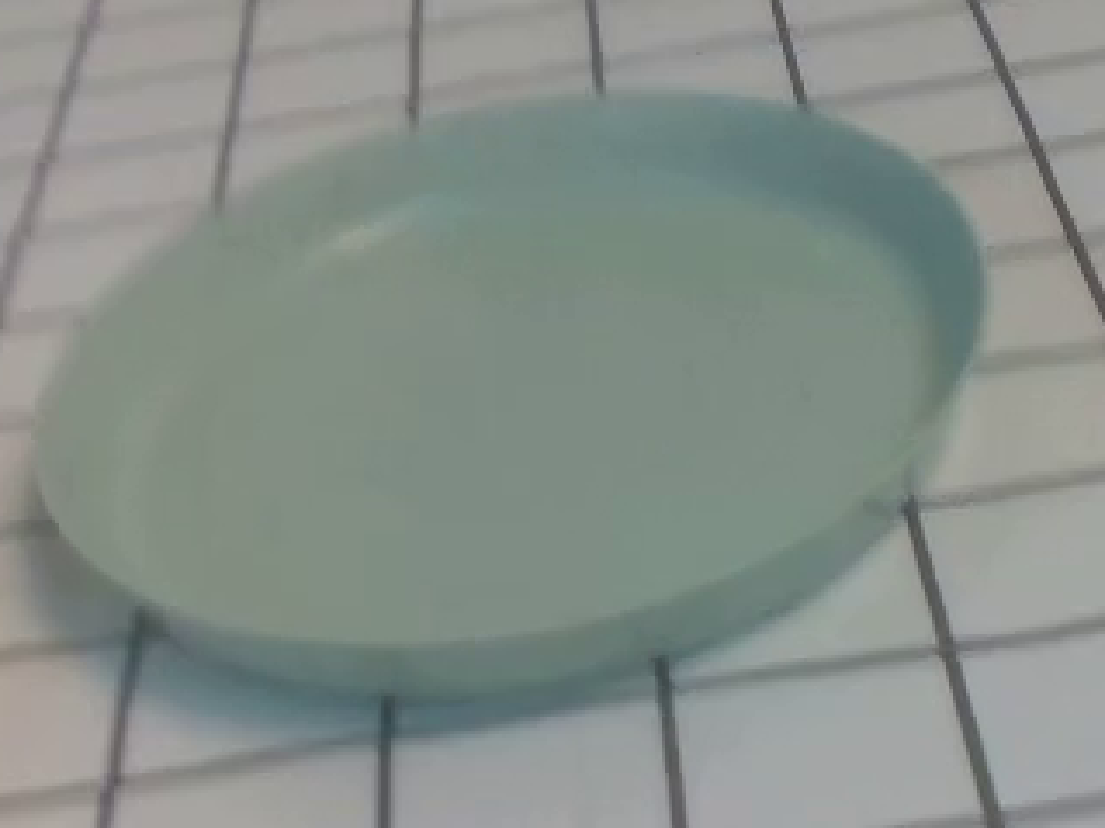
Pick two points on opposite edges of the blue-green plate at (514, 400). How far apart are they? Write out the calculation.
Actual size ≈ 18.2 cm
Edges: (38, 479), (978, 322)
Apparent size = √((978 - 38)² + (479 - 322)²) = 953 px
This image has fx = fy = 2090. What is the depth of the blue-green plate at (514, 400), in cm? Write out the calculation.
Distance from the camera = focal length · actual size / apparent size = 2090 · 18.2 / 953 = 39.9 cm
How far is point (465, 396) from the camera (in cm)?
42.7
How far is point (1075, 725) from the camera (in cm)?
34.0
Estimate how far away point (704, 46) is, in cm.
54.2
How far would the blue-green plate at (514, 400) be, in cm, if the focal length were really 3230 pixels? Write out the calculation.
Distance from the camera = focal length · actual size / apparent size = 3230 · 18.2 / 953 = 61.7 cm
